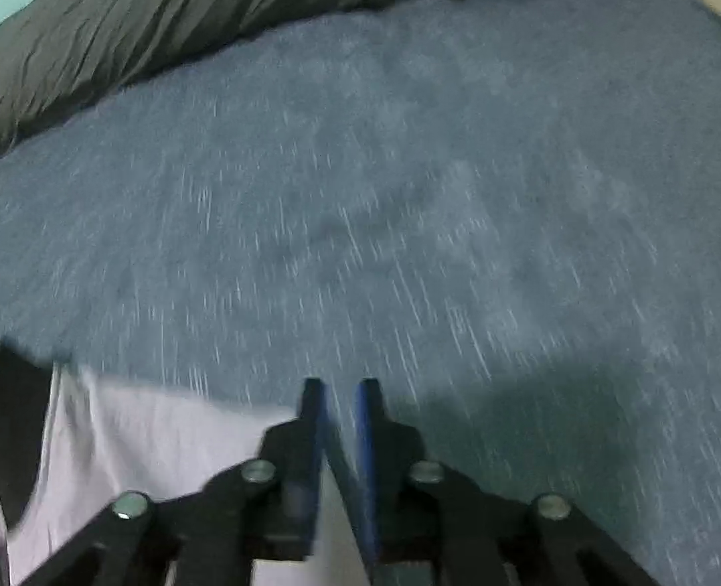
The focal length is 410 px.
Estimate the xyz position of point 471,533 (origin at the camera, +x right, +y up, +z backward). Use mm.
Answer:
(21, -43, -64)

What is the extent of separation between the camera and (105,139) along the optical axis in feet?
1.059

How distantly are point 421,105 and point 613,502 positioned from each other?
277 millimetres

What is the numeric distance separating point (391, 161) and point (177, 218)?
0.471 feet

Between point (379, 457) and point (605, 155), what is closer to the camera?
point (379, 457)

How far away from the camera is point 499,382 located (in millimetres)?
169

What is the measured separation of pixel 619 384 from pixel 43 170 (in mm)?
498

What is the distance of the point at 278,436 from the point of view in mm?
97

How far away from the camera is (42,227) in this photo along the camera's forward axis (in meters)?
0.267

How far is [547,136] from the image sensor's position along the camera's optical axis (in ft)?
0.822

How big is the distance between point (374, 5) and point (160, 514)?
0.512 metres

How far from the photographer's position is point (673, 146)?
23.1cm

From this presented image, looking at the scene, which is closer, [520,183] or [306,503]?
[306,503]

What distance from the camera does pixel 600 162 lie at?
0.233m

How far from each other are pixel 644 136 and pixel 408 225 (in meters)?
0.209

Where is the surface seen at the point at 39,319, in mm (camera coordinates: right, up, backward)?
(-218, -19, -218)

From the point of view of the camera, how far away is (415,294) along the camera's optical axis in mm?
197

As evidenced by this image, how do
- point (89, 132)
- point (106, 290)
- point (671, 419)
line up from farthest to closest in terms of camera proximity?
point (89, 132) > point (106, 290) > point (671, 419)

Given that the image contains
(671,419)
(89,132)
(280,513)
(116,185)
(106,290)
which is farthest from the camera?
(89,132)

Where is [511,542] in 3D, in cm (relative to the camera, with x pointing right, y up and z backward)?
(3.0, -4.9, -6.6)

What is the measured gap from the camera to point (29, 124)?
14.23 inches

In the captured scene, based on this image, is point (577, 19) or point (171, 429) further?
point (577, 19)

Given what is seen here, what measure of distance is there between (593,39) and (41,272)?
55.8cm
